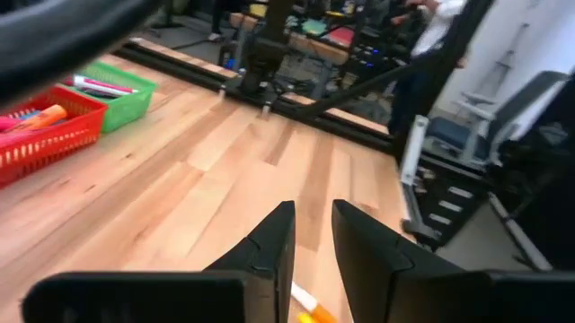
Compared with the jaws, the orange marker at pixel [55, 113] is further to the left in the image.
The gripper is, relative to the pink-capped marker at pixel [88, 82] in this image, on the right.
